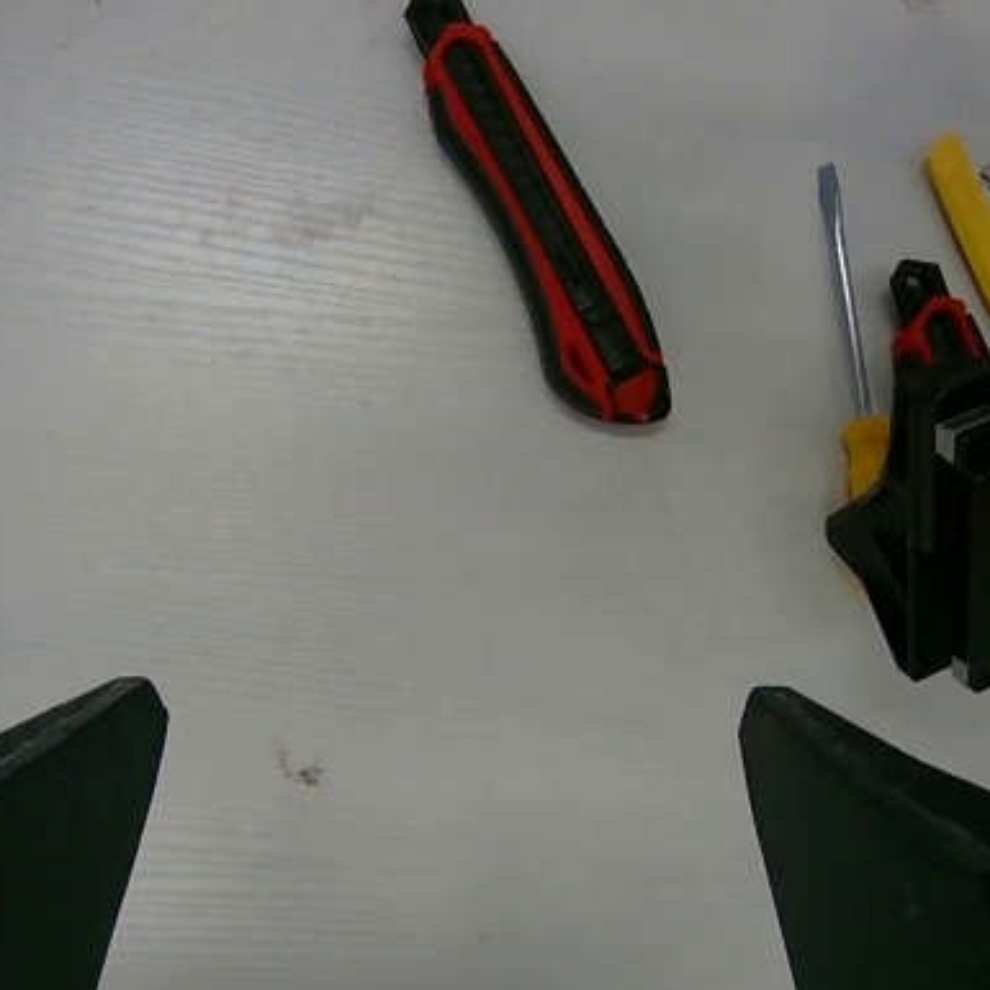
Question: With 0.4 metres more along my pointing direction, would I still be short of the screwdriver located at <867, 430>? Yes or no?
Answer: no

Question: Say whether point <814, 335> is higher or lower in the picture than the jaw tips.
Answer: Point <814, 335> is higher in the picture.

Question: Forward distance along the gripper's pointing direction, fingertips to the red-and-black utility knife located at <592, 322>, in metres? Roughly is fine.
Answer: Only counting the approach direction, the red-and-black utility knife located at <592, 322> is forward of the fingertip plane by 0.20 metres.

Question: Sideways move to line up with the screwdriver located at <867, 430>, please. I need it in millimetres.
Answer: Compared with the fingertips, the screwdriver located at <867, 430> sits off to the side by 140 millimetres to the right.

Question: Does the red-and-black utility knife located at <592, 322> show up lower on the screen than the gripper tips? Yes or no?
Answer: No.

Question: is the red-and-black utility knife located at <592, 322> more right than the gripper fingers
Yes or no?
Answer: yes

